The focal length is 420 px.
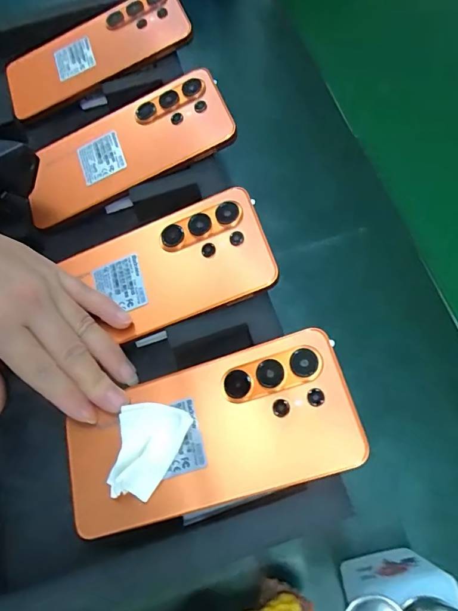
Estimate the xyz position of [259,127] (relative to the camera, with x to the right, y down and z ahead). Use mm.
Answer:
(34, -199, 469)

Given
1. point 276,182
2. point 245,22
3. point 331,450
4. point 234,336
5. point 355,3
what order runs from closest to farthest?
point 331,450 → point 234,336 → point 276,182 → point 245,22 → point 355,3

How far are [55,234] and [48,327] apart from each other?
4.21 inches

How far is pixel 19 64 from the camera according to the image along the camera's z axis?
0.389 m

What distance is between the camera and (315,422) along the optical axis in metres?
0.225

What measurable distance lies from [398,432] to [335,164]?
0.893ft

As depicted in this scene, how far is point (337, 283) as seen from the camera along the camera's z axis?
1.188 ft

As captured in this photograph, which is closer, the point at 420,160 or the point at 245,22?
the point at 245,22

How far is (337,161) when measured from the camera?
1.436 ft

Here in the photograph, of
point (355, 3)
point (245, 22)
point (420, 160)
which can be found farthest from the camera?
point (420, 160)

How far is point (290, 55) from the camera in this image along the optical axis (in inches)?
18.98

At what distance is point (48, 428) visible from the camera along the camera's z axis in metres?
0.268

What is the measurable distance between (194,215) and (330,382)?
14.0cm

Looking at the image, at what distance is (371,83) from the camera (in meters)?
1.109

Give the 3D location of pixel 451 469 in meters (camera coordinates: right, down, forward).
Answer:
(0.166, 0.123, 0.313)

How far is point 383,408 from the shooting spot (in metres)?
0.328

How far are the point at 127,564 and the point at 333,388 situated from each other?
14.1cm

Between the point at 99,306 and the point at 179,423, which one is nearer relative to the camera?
the point at 179,423

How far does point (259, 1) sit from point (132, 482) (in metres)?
0.575

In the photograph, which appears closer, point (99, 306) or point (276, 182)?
point (99, 306)

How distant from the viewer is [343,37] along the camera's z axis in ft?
3.419

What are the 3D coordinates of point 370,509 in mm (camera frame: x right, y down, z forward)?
(104, 150, 309)

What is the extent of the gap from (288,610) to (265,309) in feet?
0.564
